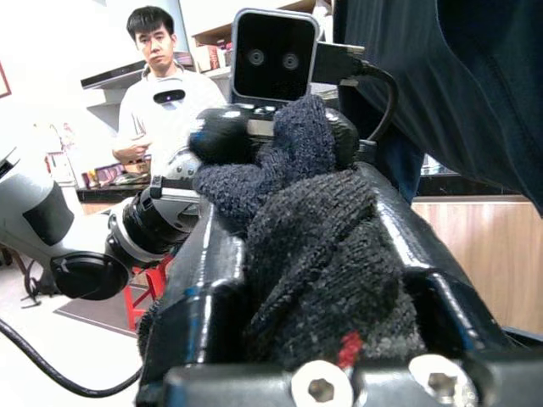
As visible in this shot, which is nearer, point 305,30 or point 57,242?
point 305,30

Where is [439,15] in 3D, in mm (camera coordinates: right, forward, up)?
(110, 224, 121)

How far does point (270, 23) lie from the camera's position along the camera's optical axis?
0.17 m

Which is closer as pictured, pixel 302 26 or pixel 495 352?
pixel 495 352

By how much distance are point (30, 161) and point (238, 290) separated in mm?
264

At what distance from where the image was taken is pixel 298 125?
0.07 m

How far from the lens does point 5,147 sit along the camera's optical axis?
0.770ft

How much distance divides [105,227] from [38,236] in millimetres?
49

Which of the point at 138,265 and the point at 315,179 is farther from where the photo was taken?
the point at 138,265

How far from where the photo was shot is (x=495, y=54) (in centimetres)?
21.0

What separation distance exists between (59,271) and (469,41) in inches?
13.47

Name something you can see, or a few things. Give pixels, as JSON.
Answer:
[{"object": "person", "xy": [165, 92]}]

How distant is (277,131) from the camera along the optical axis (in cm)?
7.5

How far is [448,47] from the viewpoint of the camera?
0.23 m

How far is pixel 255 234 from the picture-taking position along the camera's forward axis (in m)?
0.06

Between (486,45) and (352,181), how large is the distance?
0.705ft

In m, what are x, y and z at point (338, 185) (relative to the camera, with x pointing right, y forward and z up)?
(0.012, 0.061, 0.003)

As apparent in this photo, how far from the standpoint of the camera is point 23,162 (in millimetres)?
247
